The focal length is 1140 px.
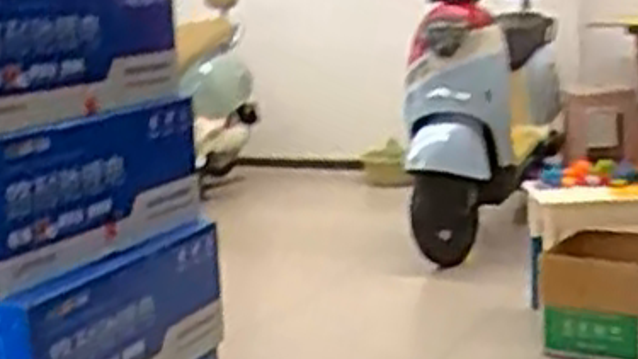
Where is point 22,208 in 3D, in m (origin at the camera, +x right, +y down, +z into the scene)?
(-0.376, 0.037, 1.436)

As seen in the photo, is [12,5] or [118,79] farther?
[118,79]

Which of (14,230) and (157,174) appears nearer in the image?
(14,230)

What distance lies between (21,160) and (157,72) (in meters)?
0.295

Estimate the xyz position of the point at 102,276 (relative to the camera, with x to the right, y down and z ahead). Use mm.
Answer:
(-296, 133, 1554)

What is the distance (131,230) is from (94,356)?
19.3 centimetres

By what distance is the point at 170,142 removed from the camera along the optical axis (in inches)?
67.83

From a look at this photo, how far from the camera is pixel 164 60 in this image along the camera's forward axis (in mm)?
1692

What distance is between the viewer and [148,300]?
5.454 feet

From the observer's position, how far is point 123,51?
1624mm

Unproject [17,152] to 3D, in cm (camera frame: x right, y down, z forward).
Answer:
(-38.5, -3.5, 144.0)

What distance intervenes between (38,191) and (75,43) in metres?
0.217

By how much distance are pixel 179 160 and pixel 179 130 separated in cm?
4.7

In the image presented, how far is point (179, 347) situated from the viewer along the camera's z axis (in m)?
1.727

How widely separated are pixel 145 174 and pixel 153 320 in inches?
8.46

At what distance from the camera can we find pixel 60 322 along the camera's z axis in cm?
145.0

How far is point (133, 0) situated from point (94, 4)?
0.250 feet

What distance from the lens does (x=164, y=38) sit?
66.19 inches

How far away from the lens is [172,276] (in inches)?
67.75

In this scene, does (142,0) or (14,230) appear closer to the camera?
(14,230)

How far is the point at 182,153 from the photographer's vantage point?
175.5 centimetres
